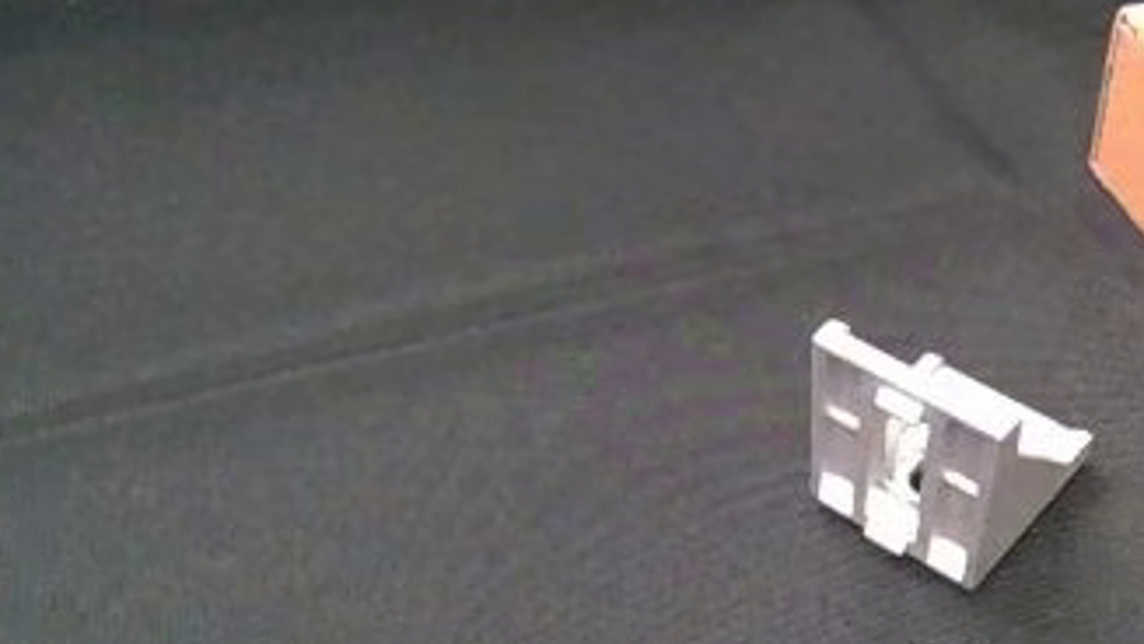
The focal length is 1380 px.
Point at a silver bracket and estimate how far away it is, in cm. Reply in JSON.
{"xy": [935, 463], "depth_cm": 21.4}
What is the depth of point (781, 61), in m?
0.340
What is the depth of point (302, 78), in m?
0.336
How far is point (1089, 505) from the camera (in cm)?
24.4
